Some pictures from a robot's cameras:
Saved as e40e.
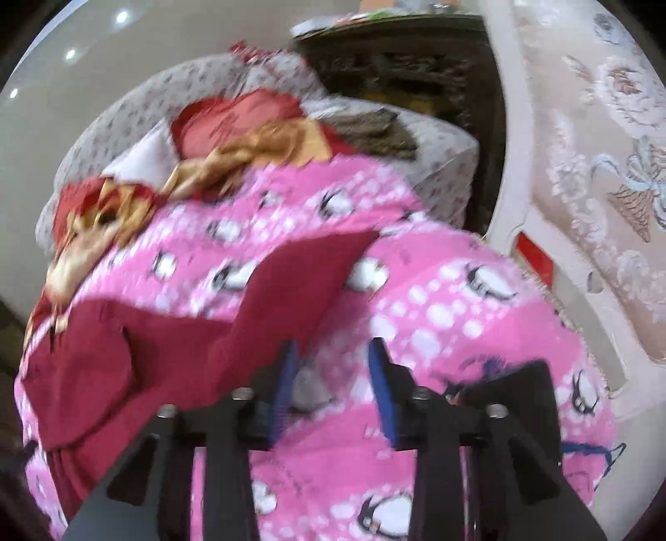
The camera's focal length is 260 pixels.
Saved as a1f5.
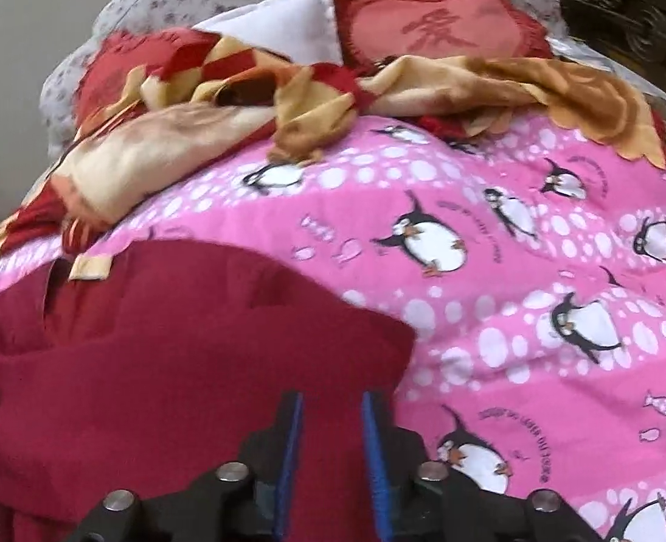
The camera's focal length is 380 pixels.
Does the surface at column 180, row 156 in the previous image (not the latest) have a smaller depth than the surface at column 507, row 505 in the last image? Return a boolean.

false

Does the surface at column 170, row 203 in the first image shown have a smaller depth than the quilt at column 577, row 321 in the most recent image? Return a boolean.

false

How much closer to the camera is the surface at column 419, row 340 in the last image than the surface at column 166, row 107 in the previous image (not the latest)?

37.7 cm

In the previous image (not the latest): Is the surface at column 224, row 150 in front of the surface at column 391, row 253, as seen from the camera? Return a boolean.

false

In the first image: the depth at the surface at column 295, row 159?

35.6 cm

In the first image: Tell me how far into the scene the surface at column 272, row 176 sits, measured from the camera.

37.5 cm

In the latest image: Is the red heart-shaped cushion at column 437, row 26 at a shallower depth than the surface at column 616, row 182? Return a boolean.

false

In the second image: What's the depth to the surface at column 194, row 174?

30.9 cm

